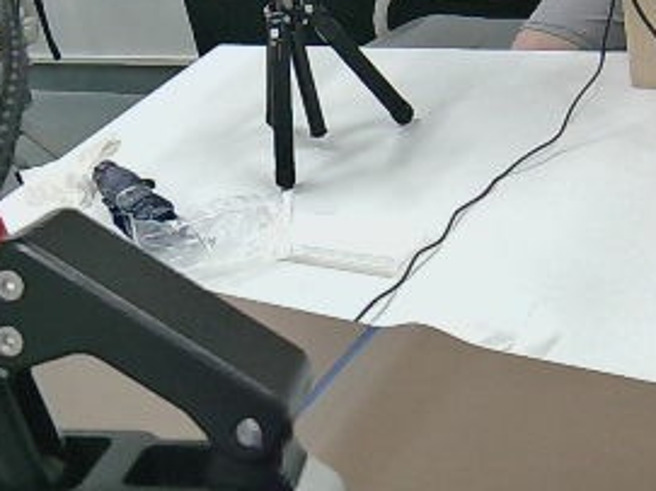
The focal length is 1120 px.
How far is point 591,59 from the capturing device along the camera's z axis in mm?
1439

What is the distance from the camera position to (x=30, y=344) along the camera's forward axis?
0.213m

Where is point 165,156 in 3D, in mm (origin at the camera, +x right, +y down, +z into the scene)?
(-217, -119, 1498)

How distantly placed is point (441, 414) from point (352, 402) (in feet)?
0.231

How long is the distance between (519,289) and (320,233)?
0.261 meters

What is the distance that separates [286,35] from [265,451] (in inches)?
45.74

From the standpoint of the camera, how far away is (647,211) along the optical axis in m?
1.122

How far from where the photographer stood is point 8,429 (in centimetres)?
21.0

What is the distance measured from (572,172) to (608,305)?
0.807ft

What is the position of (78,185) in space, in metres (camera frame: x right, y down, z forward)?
(-0.327, -0.079, 1.461)

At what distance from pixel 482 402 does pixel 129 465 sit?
58.2cm

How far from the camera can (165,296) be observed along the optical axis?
0.222 m

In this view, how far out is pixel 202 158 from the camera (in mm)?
1463

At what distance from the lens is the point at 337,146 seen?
1410mm

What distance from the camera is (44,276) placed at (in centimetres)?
21.0

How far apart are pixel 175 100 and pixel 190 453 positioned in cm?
146.7

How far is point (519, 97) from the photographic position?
1.398 m

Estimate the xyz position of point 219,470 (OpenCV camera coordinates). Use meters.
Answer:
(-0.022, 0.045, 0.220)
